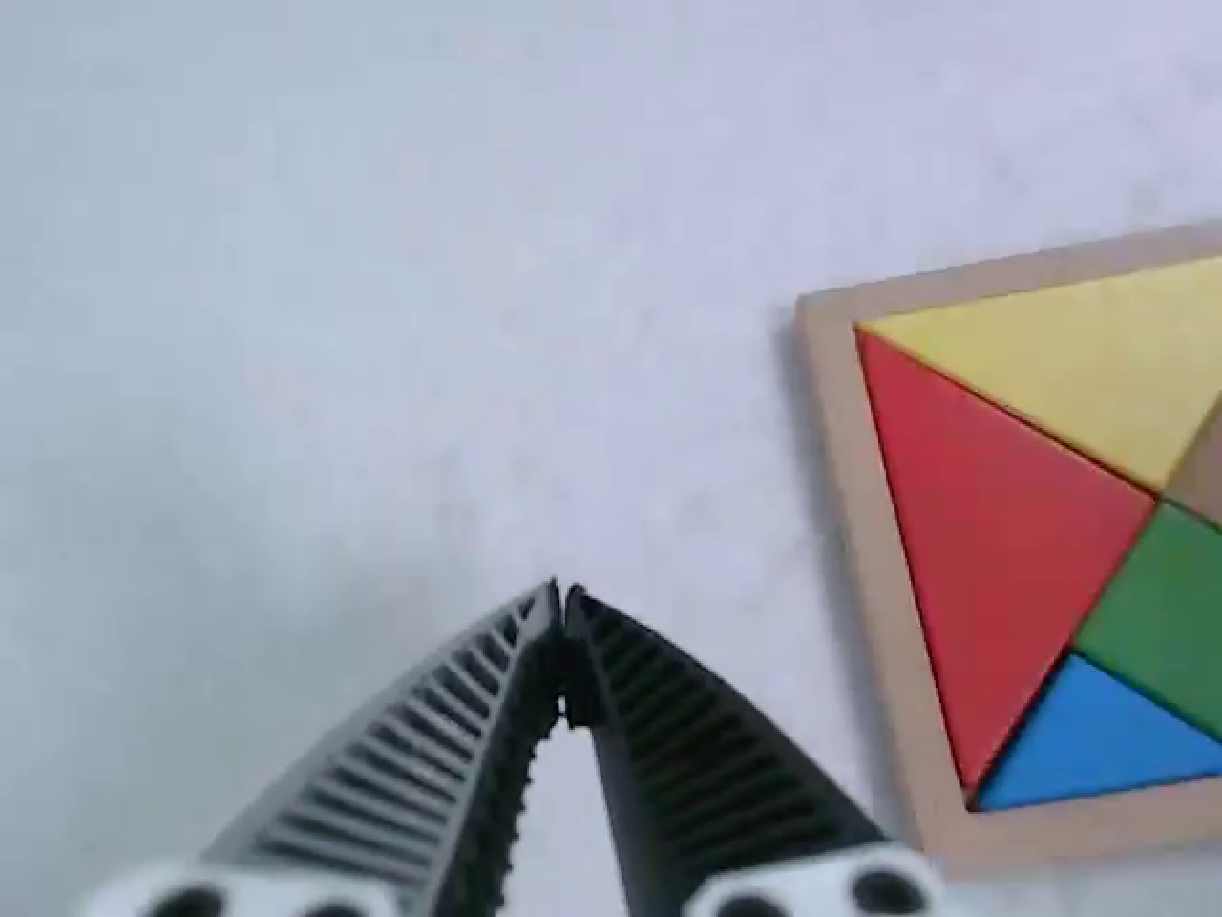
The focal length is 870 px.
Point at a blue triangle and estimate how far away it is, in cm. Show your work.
Pixel: (1093, 740)
Endpoints: (1079, 658), (1100, 794)
Span in pixels = sqrt((1100 - 1079)^2 + (794 - 658)^2) = 138 px
Actual span ≈ 2.3 cm
Distance from the camera = focal length * actual span / span in pixels = 870 * 2.3 / 138 = 14.5 cm
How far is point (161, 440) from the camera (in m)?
0.202
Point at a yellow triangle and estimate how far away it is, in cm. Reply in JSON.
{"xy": [1110, 362], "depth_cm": 17.0}
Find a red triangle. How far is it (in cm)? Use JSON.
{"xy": [1016, 526], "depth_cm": 16.3}
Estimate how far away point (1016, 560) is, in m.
0.161
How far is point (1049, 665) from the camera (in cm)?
15.6
